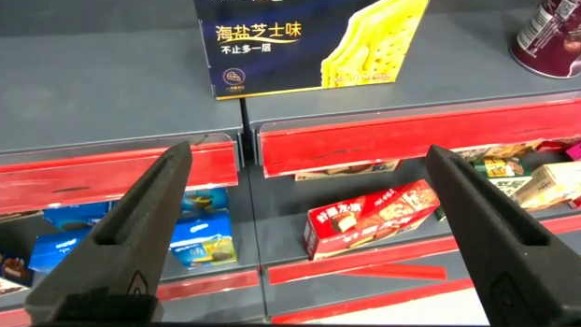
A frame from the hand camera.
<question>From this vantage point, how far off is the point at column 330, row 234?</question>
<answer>48.9 cm</answer>
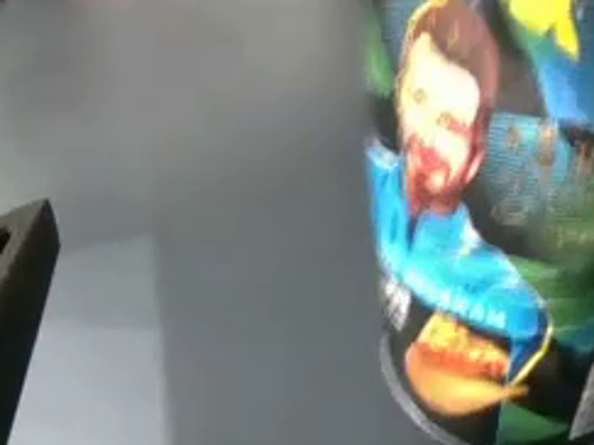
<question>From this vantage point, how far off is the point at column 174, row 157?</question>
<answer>30.7 cm</answer>
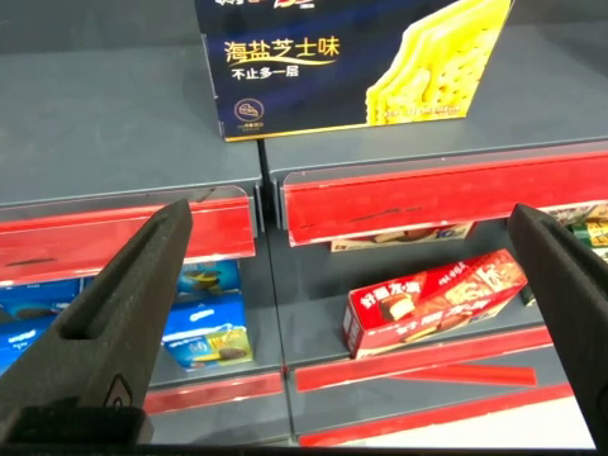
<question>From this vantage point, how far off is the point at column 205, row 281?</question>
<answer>56.8 cm</answer>
